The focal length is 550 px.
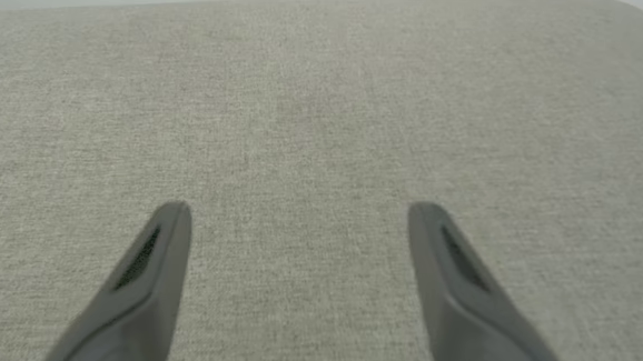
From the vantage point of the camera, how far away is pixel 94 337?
0.250 ft

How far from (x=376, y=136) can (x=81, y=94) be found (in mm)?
159

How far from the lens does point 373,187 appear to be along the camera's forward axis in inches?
9.31

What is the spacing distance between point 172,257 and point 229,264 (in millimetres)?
110

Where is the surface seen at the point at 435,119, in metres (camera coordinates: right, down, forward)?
(0.057, -0.031, 0.277)

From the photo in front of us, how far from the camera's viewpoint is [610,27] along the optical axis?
15.38 inches

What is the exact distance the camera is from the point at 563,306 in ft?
0.647

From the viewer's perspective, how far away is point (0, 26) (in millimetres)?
378

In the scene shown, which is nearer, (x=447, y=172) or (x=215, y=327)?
(x=215, y=327)

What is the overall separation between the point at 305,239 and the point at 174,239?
0.392 feet

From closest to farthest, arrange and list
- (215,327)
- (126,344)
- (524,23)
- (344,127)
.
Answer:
(126,344)
(215,327)
(344,127)
(524,23)

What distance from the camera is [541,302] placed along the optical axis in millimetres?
198

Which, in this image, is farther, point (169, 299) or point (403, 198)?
point (403, 198)

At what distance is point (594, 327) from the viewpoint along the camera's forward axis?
0.192 m

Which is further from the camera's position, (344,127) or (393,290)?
(344,127)

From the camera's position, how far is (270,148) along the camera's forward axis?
25.3cm

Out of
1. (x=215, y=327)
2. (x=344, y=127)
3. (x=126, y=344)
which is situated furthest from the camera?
(x=344, y=127)

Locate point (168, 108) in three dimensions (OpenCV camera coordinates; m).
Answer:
(-0.079, -0.037, 0.277)

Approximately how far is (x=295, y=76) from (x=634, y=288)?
0.193 metres

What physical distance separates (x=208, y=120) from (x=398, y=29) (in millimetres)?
160

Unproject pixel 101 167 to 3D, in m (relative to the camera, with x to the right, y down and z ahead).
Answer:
(-0.099, -0.006, 0.240)

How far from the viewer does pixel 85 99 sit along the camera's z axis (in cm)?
28.3

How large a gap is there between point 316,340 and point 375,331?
0.020 m
